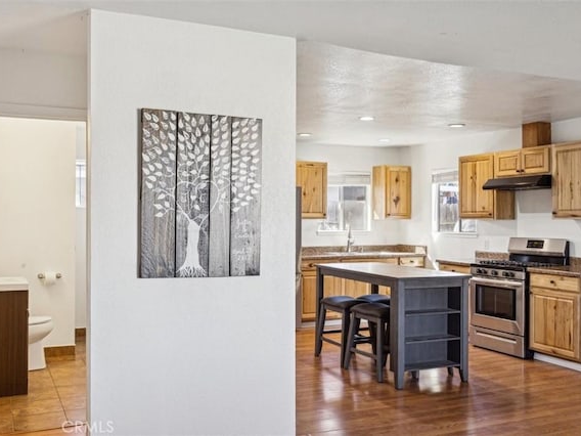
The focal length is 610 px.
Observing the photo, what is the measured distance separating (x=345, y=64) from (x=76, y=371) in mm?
3504

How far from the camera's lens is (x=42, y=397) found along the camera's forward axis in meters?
4.51

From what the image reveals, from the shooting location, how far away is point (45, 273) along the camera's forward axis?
226 inches

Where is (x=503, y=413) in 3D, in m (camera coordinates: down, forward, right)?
(1.35, 4.22, 1.47)

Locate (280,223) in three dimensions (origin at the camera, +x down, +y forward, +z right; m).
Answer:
(0.03, 3.39, -0.05)

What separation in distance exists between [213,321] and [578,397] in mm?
3070

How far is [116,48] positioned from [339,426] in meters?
2.66

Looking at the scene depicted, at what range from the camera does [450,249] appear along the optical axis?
773 centimetres

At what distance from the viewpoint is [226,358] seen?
10.7 ft

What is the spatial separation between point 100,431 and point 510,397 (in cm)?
308

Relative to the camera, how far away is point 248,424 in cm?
329

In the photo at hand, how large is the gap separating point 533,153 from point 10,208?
5.12 metres

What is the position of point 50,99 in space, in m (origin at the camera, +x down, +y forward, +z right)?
(-0.73, 3.74, -1.49)

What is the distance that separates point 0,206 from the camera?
5.57 metres

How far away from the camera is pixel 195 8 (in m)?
2.97

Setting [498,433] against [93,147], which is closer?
[93,147]

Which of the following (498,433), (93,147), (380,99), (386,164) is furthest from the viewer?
(386,164)

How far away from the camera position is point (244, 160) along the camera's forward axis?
3.29 m

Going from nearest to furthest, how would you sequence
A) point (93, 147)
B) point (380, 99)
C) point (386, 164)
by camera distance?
1. point (93, 147)
2. point (380, 99)
3. point (386, 164)

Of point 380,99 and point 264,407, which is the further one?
point 380,99

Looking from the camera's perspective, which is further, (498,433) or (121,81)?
(498,433)

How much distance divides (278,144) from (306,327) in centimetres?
442

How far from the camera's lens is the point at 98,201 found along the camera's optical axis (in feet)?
9.78
